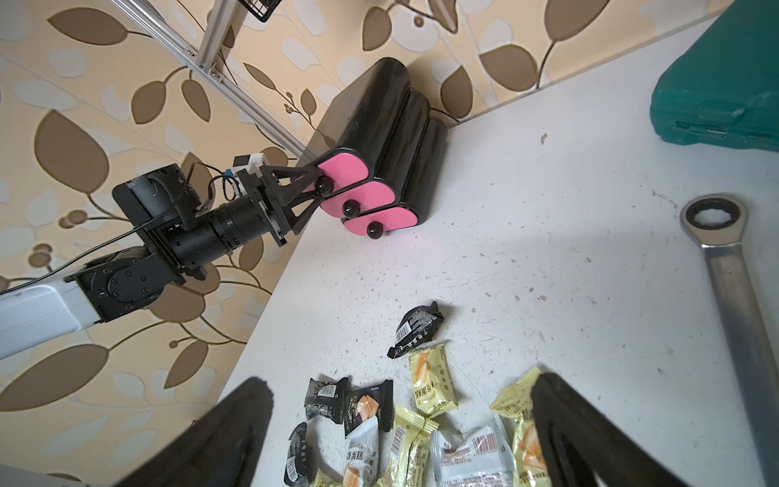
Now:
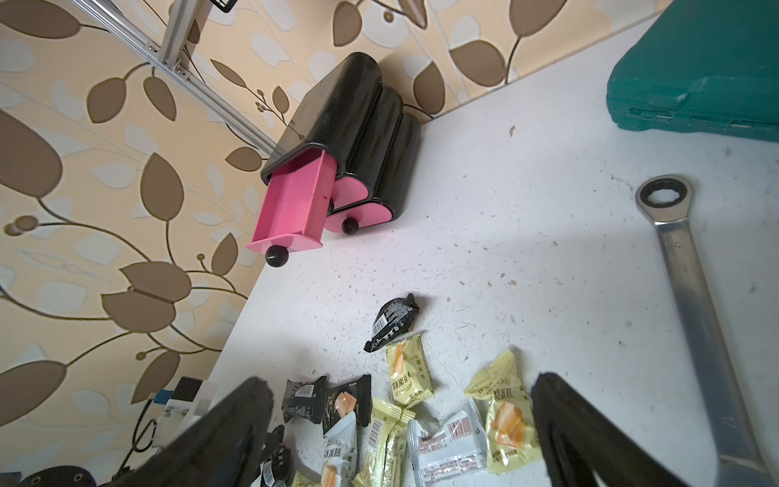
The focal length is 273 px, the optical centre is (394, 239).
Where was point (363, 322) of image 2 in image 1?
[385, 326]
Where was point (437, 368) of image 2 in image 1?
[460, 379]
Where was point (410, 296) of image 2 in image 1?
[434, 304]
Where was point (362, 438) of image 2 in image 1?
[384, 443]
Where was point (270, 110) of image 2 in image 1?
[298, 112]
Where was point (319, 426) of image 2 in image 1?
[341, 427]
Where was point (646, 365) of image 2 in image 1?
[688, 396]
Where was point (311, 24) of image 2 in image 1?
[342, 29]
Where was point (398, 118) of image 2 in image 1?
[425, 123]
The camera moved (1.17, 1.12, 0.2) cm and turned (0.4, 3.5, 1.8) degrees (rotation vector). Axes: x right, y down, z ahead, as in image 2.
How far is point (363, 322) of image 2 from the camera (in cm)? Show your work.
Match in image 1: (385, 326)
Lens distortion: small
Without the rotation = (385, 326) rotated by (-0.4, -3.5, -1.8) degrees = (371, 329)
Parallax in x = 371 - 363 = 8 px, too small to triangulate
Depth ~ 40.4 cm
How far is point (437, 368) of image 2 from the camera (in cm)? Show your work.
Match in image 1: (460, 379)
Lens distortion: small, but non-square pixels can throw off triangulation
Depth ~ 29.7 cm
